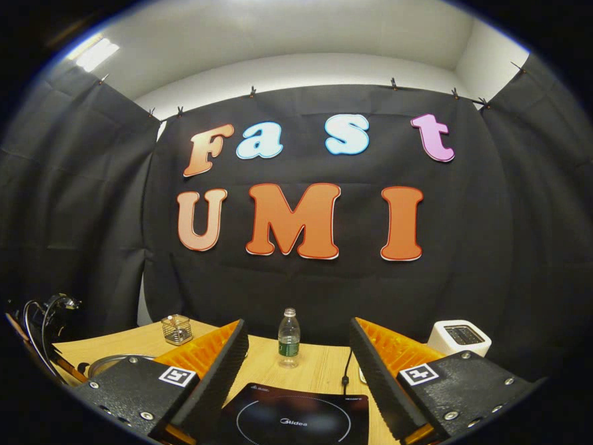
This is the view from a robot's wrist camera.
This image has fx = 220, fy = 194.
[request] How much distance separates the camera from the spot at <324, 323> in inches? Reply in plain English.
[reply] Approximately 27.9 inches.
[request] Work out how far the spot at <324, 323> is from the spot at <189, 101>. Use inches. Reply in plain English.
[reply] Roughly 81.9 inches.
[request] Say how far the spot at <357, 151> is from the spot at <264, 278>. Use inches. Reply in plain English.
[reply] Straight line: 25.1 inches.
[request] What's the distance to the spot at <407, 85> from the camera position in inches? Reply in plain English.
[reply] I'd estimate 30.1 inches.
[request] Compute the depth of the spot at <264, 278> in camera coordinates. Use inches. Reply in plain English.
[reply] Looks like 30.7 inches.
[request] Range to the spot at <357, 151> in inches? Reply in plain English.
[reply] 28.0 inches.
